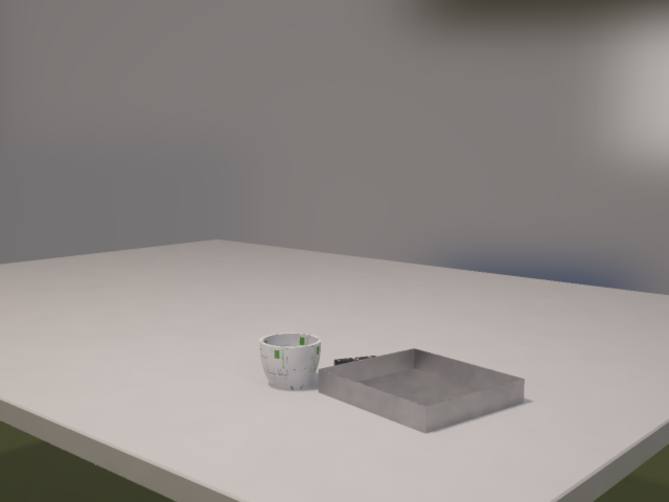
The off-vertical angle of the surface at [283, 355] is 3 degrees.
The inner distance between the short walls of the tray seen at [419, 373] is 0.18 m.
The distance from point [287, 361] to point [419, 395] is 0.16 m.
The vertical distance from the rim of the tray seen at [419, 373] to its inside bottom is 0.03 m.
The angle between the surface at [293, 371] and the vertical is 15 degrees.
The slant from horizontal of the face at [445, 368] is 90 degrees.
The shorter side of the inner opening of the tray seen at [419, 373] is 0.16 m.
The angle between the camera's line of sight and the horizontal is 8 degrees.
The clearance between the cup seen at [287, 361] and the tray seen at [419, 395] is 0.01 m.
